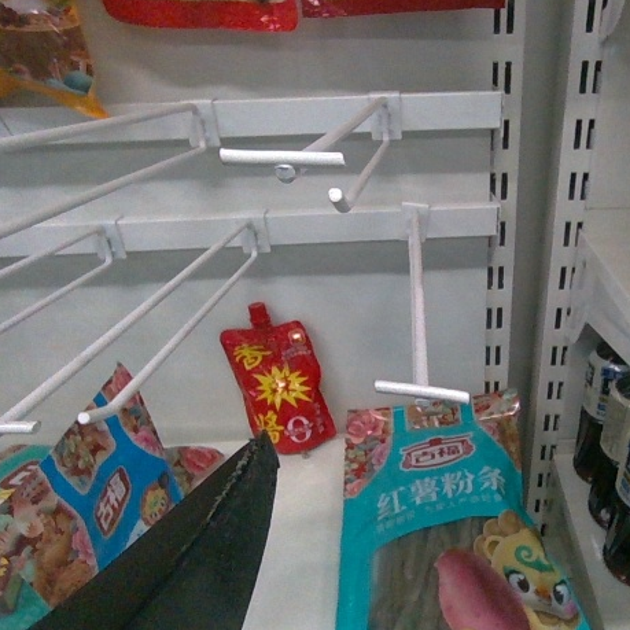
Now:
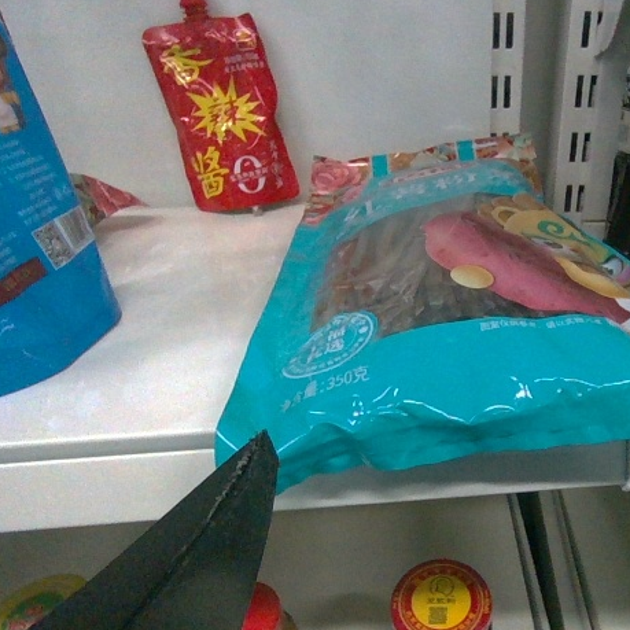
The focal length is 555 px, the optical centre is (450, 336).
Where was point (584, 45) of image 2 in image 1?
[557, 327]
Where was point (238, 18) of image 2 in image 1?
[291, 323]
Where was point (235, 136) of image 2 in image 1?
[288, 404]
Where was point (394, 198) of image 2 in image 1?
[414, 500]
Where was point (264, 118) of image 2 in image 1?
[310, 388]
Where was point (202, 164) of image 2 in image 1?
[263, 421]
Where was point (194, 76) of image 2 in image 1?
[258, 362]
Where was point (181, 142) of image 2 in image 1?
[247, 406]
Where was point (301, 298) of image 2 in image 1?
[355, 613]
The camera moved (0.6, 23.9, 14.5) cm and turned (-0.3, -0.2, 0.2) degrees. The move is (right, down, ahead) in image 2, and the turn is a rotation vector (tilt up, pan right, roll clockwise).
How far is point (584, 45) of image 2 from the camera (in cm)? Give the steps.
Match in image 1: (557, 327)
Lens distortion: small
Without the rotation = (557, 327) rotated by (0.3, 0.2, -0.2) degrees = (559, 324)
Disparity in y = 324 - 45 = 279 px
Pixels from centre = 324 - 336 = -12 px
Depth = (focal length * move down - pixels from centre * move ahead) / disparity = (555 * 23.9 - (-12) * 14.5) / 279 = (13264.5 - (-174)) / 279 = 13438.5 / 279 = 48.2 cm
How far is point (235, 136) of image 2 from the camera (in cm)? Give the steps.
Match in image 1: (288, 404)
Lens distortion: small
Without the rotation = (288, 404) rotated by (0.3, 0.2, -0.2) degrees = (290, 402)
Disparity in y = 402 - 136 = 266 px
Pixels from centre = 402 - 336 = 66 px
Depth = (focal length * move down - pixels from centre * move ahead) / disparity = (555 * 23.9 - 66 * 14.5) / 266 = (13264.5 - 957) / 266 = 12307.5 / 266 = 46.3 cm
